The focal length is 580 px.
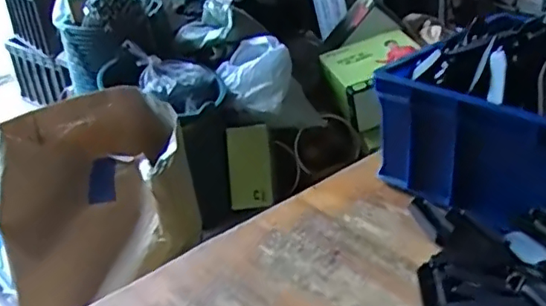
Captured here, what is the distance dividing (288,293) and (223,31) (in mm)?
1097

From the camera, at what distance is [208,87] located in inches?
57.04

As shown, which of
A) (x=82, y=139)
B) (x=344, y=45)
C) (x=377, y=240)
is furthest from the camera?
(x=344, y=45)

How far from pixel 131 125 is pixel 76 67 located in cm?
41.6

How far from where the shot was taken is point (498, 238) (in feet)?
1.69

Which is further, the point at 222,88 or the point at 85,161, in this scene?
the point at 222,88

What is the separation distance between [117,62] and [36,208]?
420 millimetres

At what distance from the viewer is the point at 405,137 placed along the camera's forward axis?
0.59 meters

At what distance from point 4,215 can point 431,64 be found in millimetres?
964

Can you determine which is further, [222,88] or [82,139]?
[222,88]

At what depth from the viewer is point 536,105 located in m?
0.49

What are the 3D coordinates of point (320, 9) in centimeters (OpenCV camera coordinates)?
(17.6, -52.9, 213.0)

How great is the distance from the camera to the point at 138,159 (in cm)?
106.8

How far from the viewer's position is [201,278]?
51.5 centimetres

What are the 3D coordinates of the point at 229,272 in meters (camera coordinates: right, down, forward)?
(-0.039, 0.107, 0.518)

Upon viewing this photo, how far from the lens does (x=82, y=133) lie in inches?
46.75

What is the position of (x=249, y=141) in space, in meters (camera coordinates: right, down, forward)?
(-0.056, -0.028, 1.386)

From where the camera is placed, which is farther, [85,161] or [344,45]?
[344,45]

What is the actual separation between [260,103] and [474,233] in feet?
3.05

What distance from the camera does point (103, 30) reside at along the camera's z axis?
1491 millimetres

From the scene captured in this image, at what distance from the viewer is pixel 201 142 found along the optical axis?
136.3cm

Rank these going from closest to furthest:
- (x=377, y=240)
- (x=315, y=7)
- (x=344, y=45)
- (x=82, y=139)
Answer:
(x=377, y=240) < (x=82, y=139) < (x=344, y=45) < (x=315, y=7)

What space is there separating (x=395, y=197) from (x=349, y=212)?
56 mm
